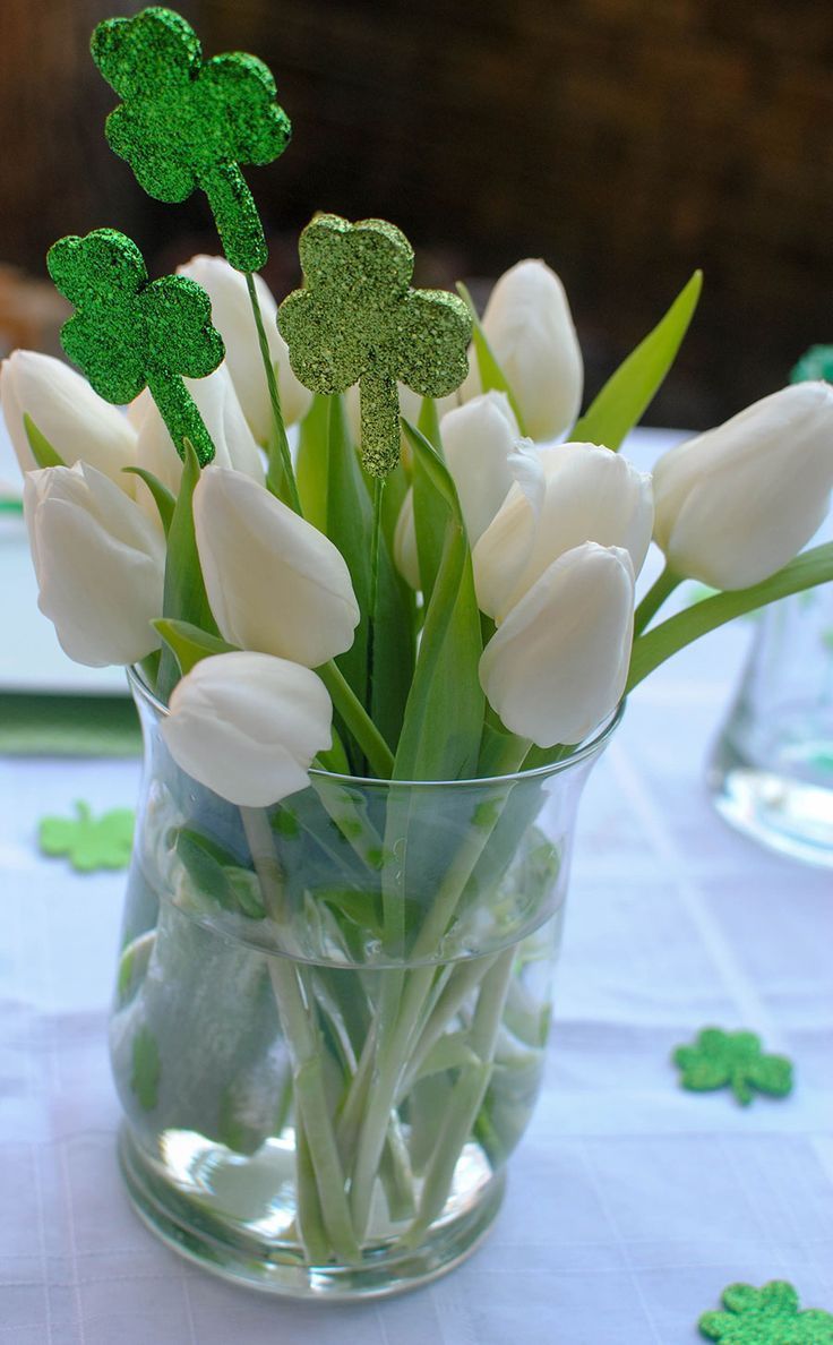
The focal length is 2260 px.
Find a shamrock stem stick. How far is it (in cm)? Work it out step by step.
Pixel: (375, 589)
Edge pixels: (370, 705), (380, 477)
Size in pixels = sqrt((380 - 370)^2 + (705 - 477)^2) = 228 px
True size: about 5.6 cm
Depth = focal length * true size / size in pixels = 2260 * 5.6 / 228 = 55.5 cm
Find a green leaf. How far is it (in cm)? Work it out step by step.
Pixel: (445, 650)
Edge pixels: (426, 440), (443, 779)
Size in pixels = sqrt((443 - 426)^2 + (779 - 440)^2) = 339 px
True size: about 8.1 cm
Depth = focal length * true size / size in pixels = 2260 * 8.1 / 339 = 54.0 cm
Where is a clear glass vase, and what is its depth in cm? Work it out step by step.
Pixel: (336, 1018)
Edge pixels: (250, 1282), (406, 787)
Size in pixels = sqrt((406 - 250)^2 + (1282 - 787)^2) = 519 px
True size: about 13.8 cm
Depth = focal length * true size / size in pixels = 2260 * 13.8 / 519 = 60.1 cm
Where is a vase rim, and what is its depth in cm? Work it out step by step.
Pixel: (464, 784)
Edge pixels: (134, 691), (597, 755)
Size in pixels = sqrt((597 - 134)^2 + (755 - 691)^2) = 467 px
True size: about 11.8 cm
Depth = focal length * true size / size in pixels = 2260 * 11.8 / 467 = 57.1 cm
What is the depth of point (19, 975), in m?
0.729
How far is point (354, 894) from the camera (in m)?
0.564
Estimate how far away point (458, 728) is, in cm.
54.6
